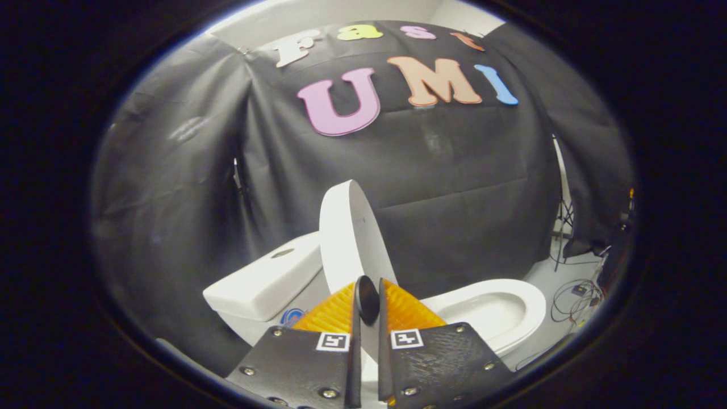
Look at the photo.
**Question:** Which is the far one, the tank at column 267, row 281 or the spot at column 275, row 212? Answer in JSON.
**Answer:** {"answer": "spot at column 275, row 212"}

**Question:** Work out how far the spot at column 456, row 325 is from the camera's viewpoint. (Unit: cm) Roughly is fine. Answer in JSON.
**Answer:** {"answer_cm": 7}

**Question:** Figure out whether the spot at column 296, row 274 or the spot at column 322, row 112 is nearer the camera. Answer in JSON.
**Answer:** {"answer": "spot at column 296, row 274"}

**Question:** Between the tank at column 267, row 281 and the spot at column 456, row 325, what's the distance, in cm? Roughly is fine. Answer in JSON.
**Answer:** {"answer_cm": 19}

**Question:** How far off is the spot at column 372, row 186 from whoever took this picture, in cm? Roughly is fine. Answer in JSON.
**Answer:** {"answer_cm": 64}

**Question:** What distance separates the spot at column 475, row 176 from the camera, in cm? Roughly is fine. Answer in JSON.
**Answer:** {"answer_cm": 61}

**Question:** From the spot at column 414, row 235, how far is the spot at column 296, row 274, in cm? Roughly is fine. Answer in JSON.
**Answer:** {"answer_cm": 52}

